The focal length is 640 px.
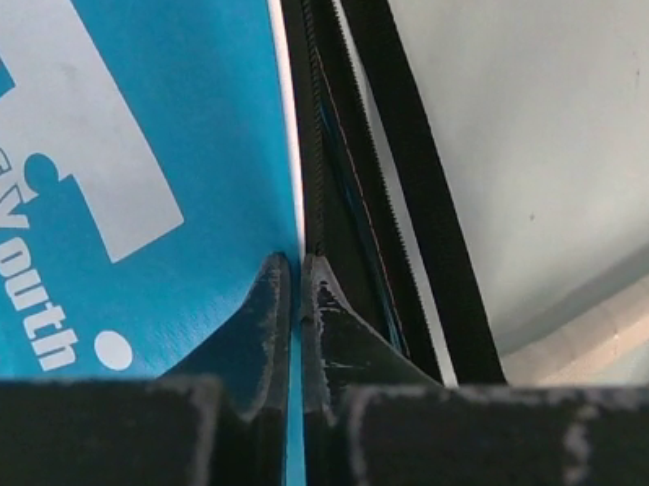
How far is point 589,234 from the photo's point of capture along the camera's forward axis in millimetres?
318

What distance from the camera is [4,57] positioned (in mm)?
164

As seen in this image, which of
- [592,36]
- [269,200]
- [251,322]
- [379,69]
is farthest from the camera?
[592,36]

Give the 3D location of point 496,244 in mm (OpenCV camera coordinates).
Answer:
(81, 0, 302)

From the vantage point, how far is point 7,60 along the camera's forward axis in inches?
6.45

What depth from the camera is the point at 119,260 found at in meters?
0.171

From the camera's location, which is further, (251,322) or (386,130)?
(386,130)

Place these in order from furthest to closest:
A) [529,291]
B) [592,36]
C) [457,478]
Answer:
1. [529,291]
2. [592,36]
3. [457,478]

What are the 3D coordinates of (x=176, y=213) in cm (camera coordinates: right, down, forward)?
(-3.8, -0.8, 16.4)

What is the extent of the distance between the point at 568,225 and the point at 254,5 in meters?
0.217

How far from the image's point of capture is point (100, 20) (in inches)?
6.21

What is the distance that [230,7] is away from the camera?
15.1cm

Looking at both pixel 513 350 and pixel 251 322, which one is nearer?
pixel 251 322

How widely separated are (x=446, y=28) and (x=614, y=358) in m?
0.175

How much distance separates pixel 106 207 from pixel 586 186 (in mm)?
234

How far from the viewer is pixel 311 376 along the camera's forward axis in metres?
0.084

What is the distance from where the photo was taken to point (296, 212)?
0.508ft

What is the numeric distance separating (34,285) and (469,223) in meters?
0.190

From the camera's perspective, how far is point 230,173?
15.8 centimetres

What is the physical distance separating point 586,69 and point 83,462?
0.308m

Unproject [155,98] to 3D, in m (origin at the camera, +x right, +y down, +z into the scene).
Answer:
(-0.043, -0.037, 0.159)

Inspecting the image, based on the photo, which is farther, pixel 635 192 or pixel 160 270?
pixel 635 192

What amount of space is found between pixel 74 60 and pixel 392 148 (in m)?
0.145
